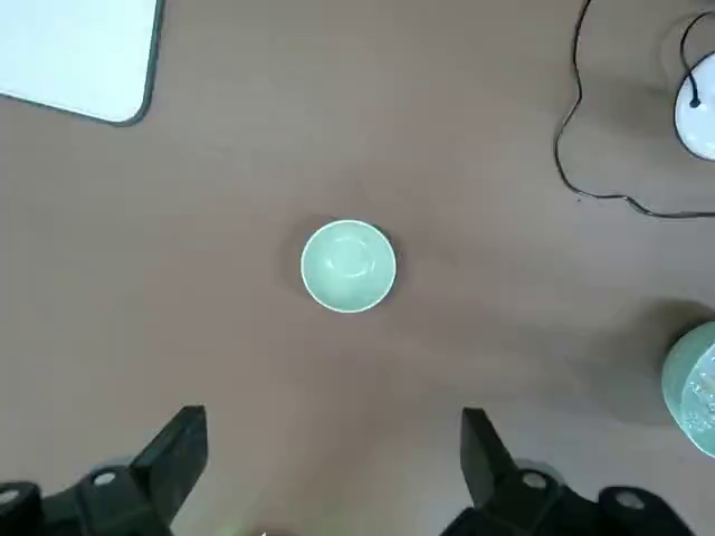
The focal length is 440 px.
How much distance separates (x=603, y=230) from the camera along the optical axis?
0.59 metres

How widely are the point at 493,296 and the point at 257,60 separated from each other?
1.462ft

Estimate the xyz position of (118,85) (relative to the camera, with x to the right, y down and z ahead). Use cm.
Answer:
(-30.7, -24.2, 54.9)

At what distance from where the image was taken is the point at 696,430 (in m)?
0.58

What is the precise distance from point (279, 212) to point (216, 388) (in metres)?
0.28

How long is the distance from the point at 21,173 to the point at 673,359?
92.5 cm

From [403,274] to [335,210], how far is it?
12.9cm

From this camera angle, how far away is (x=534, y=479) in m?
0.10

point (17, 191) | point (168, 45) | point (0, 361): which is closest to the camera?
point (168, 45)

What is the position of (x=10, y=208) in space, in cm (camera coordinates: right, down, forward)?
(-47.8, -9.0, 58.9)

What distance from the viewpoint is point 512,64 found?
550 millimetres

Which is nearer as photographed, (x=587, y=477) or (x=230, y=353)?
(x=230, y=353)

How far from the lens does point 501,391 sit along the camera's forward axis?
0.64 meters

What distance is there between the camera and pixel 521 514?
0.272 feet

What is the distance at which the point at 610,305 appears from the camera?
0.62 m

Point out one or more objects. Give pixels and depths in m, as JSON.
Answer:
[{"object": "small green bowl", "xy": [349, 264], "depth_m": 0.600}]

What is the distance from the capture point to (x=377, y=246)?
58.8 cm

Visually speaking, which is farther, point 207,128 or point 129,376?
point 129,376
